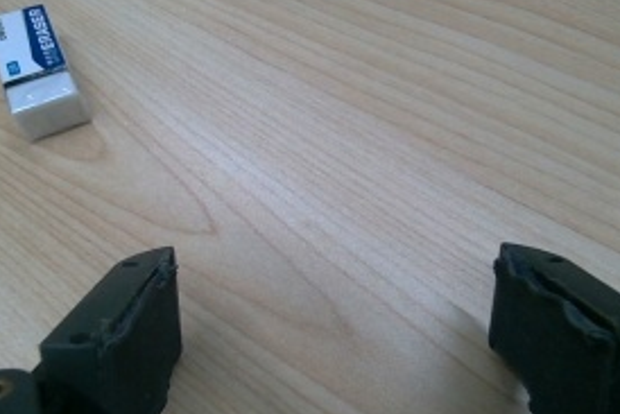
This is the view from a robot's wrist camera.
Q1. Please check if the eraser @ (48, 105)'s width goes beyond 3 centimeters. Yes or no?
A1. No.

